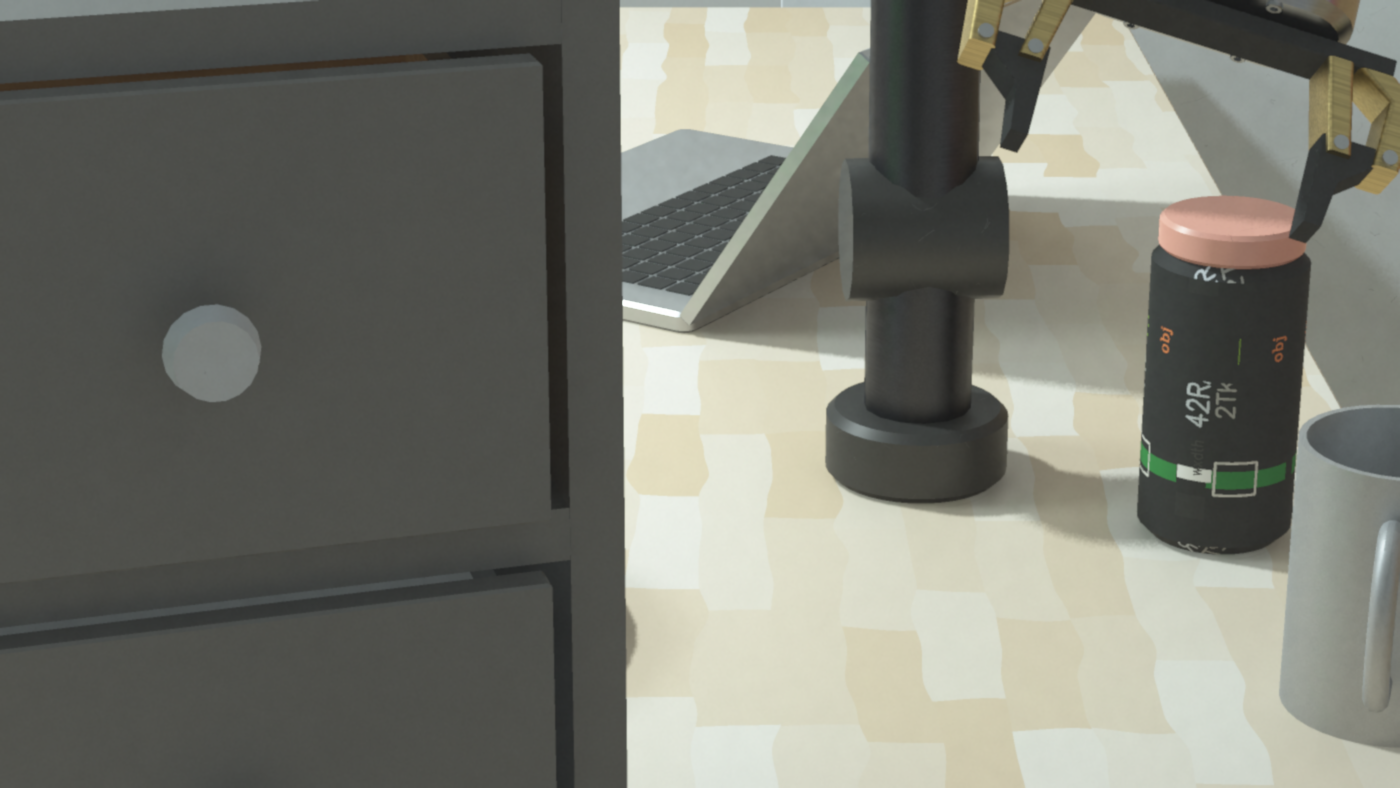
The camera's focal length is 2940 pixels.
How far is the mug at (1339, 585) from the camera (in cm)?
118.0
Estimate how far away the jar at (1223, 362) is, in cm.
132.2
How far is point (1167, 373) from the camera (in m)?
1.310
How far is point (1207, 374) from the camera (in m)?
1.296
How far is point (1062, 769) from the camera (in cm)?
113.8
